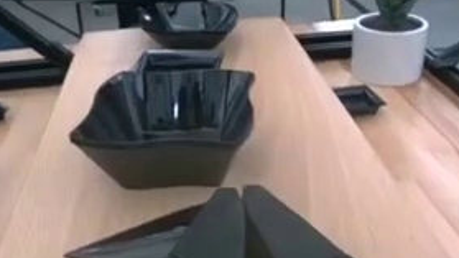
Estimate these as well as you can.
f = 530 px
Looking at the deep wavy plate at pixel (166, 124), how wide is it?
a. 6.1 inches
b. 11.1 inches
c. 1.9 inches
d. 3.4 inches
d
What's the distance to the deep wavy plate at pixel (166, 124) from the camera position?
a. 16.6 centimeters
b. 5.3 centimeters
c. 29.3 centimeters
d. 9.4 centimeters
c
